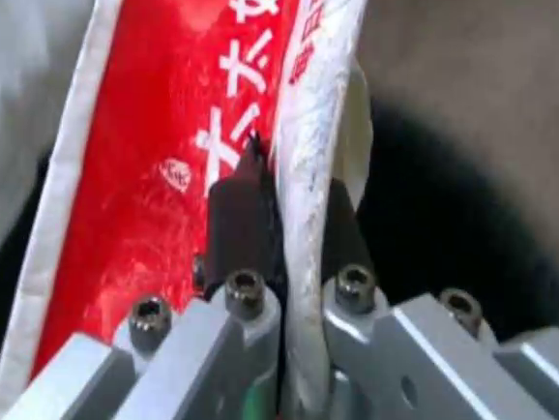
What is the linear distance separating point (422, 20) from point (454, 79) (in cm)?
16.3

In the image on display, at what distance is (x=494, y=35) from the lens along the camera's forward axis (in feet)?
2.65

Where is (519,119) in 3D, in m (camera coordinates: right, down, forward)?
(0.334, -0.097, 0.696)

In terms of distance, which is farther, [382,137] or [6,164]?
[382,137]

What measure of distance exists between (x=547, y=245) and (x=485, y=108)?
207 mm

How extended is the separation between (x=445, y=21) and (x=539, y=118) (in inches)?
10.27

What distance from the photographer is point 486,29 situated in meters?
0.82

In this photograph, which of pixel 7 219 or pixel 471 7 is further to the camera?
pixel 471 7

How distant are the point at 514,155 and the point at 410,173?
136 millimetres

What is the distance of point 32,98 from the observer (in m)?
0.56

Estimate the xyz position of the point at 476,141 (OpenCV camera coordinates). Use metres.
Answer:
(0.280, -0.075, 0.708)

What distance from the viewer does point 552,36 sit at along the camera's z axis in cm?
75.2

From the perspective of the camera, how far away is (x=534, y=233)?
0.60m

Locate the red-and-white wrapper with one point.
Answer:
(167, 149)

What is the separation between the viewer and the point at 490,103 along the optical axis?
73.7cm

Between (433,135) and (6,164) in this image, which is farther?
(433,135)

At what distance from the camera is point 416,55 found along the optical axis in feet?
2.85

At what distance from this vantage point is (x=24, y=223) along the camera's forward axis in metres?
0.59
